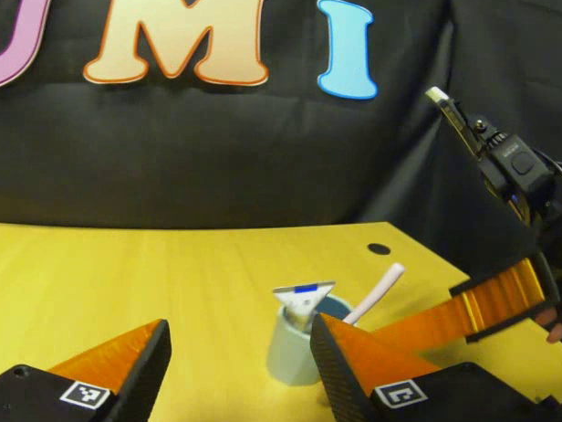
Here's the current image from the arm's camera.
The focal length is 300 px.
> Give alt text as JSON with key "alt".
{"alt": "Gripper view of a yellow table with items standing in a pale cup, a second gripper at right, and colorful letters on a black backdrop."}
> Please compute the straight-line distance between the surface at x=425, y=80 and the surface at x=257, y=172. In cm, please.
57.0
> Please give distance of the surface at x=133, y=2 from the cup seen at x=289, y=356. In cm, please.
64.4
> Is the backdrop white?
No, the backdrop is black.
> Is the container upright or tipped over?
It is standing upright.
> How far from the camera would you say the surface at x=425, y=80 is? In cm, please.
67.9
